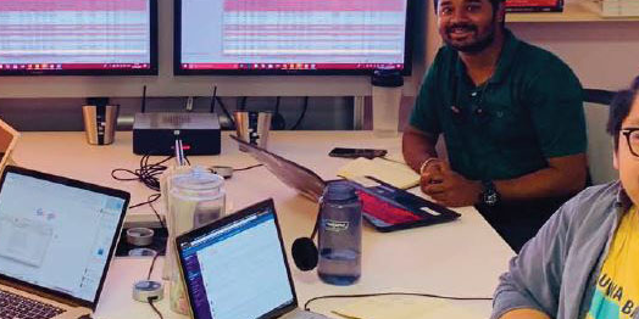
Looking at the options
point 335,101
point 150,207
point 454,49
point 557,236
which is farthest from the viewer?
point 335,101

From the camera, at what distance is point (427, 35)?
356 centimetres

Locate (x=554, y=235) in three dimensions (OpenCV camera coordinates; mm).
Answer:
(398, 131, 2027)

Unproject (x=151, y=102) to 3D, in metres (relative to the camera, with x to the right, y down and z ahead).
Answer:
(-0.54, -0.18, 3.69)

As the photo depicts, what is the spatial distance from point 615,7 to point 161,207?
1.76 m

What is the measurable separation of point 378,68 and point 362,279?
4.49ft

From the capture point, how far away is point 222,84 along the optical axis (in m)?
3.53

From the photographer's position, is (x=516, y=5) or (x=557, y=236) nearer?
(x=557, y=236)

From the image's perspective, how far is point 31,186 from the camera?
2081 mm

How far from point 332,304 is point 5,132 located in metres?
1.11

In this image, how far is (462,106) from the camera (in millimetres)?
3156

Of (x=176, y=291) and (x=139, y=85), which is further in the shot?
(x=139, y=85)

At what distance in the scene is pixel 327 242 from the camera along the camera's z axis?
2272 mm

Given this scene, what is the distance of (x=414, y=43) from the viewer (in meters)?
3.56

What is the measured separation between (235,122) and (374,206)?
792 mm

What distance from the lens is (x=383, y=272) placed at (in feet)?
7.62

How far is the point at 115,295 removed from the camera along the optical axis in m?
2.13

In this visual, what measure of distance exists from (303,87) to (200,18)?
0.39 metres

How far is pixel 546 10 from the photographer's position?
12.3ft

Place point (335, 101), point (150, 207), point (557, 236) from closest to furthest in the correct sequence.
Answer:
1. point (557, 236)
2. point (150, 207)
3. point (335, 101)

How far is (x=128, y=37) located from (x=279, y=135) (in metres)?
0.55

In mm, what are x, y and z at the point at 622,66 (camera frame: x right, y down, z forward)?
(1010, -313, 4032)

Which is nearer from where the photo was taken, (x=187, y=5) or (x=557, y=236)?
(x=557, y=236)
